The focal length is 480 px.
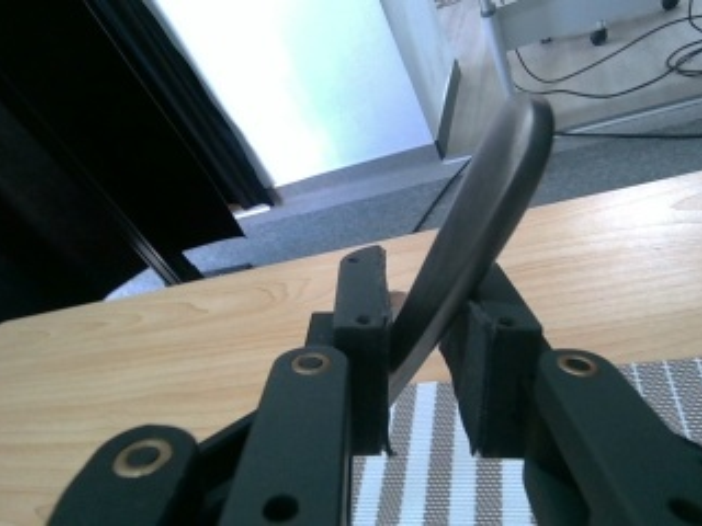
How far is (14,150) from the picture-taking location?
1.362 metres

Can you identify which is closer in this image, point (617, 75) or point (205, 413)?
point (205, 413)

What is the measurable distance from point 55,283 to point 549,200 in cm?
144.0

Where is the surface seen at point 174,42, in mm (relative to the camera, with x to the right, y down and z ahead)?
(-628, -788, 1725)

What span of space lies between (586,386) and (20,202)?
1638mm

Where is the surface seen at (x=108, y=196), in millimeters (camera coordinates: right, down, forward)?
(-716, -198, 1444)

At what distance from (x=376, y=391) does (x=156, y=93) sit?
186.9cm

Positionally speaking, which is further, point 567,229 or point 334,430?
point 567,229

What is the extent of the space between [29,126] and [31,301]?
0.484 metres

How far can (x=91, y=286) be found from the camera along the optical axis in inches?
60.25

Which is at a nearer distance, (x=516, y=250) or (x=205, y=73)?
(x=516, y=250)

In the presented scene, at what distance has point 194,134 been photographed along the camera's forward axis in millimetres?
1827

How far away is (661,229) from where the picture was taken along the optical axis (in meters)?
0.265

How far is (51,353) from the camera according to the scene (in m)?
0.486

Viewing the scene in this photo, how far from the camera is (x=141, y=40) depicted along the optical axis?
65.67 inches

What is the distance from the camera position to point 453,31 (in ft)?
8.858

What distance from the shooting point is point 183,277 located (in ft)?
5.349

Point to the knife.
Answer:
(481, 187)
